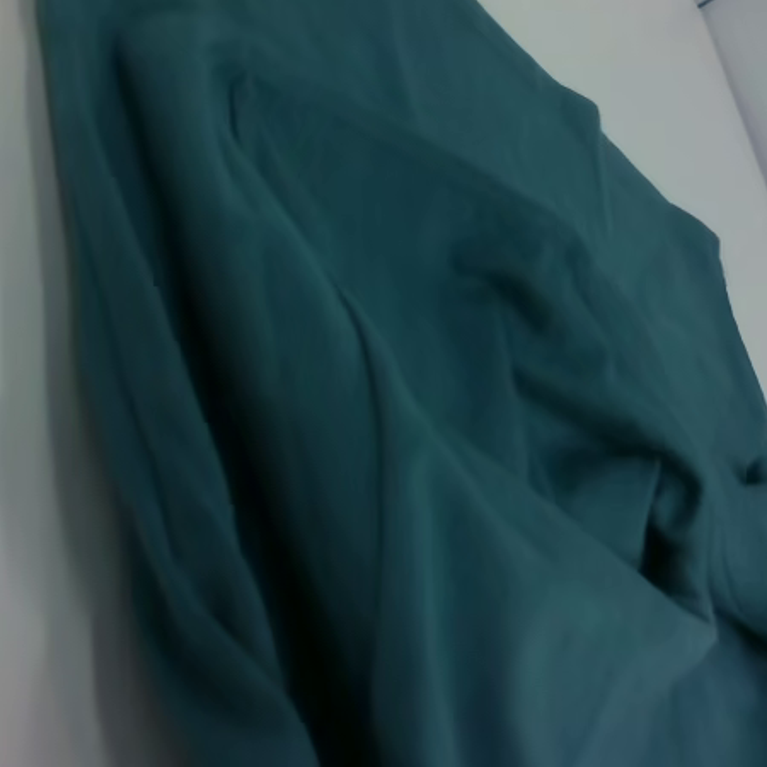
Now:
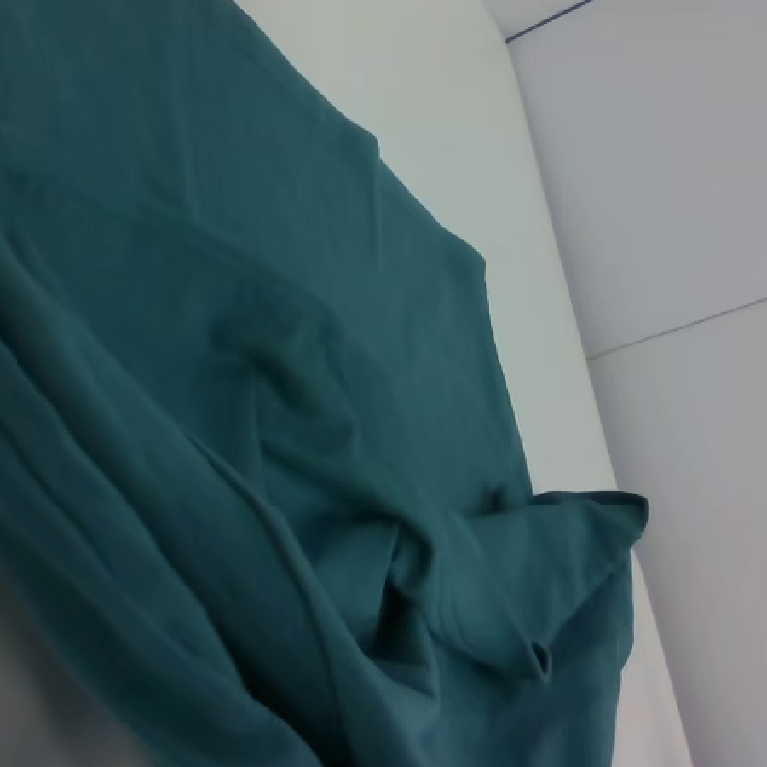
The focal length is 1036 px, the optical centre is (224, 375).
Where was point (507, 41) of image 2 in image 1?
[700, 6]
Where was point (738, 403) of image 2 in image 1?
out of view
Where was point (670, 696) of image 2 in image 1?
out of view
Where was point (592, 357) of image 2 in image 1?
out of view
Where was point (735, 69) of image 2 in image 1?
out of view
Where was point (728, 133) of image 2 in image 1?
out of view
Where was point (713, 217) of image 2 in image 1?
out of view
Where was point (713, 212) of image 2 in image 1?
out of view
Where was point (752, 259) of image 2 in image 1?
out of view
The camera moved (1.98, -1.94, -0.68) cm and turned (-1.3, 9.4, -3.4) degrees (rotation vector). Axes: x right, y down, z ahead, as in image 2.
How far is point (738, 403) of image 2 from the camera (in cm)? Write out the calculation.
In image 1: out of view, so can't triangulate
Depth: about 89.6 cm
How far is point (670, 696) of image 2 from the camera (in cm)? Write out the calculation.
In image 1: out of view, so can't triangulate
Depth: about 80.5 cm
